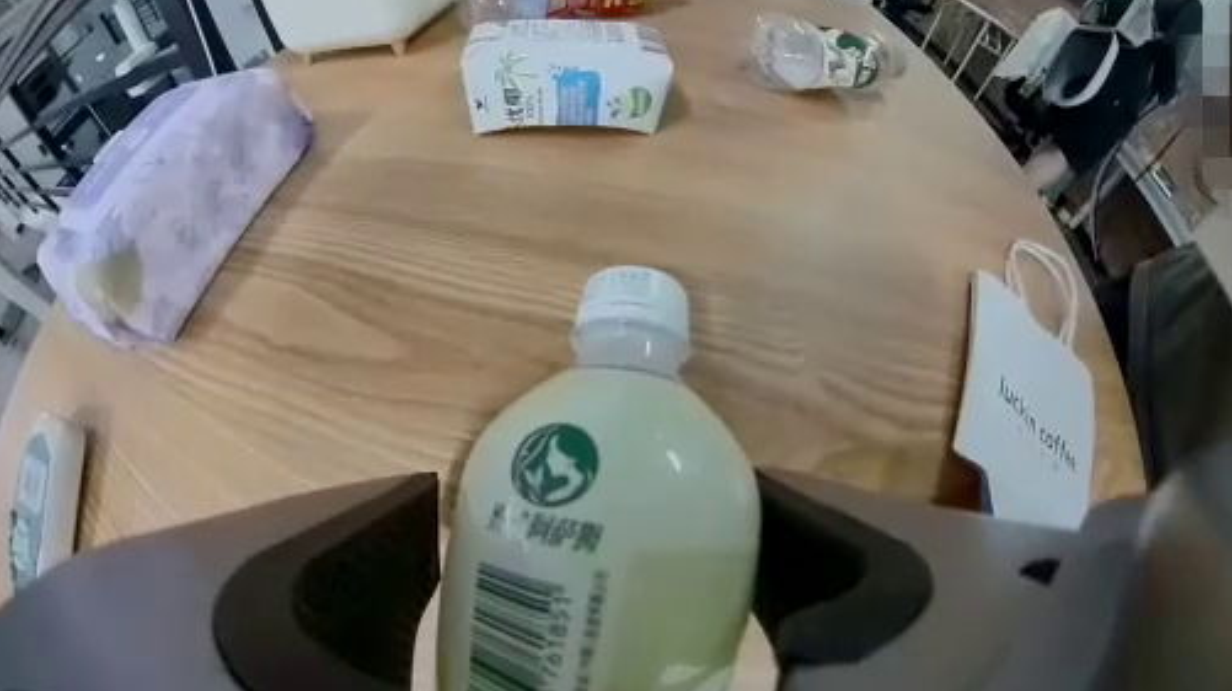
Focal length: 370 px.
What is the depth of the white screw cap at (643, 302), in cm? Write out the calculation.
Physical size ~ 3.0 cm
Endpoints: (583, 291), (687, 310)
Size in pixels = sqrt((687 - 583)**2 + (310 - 291)**2) = 106 px
Distance from the camera = focal length * physical size / size in pixels = 370 * 3.0 / 106 = 10.5 cm
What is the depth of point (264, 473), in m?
0.09
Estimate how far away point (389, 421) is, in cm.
10.3
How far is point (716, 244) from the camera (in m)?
0.15
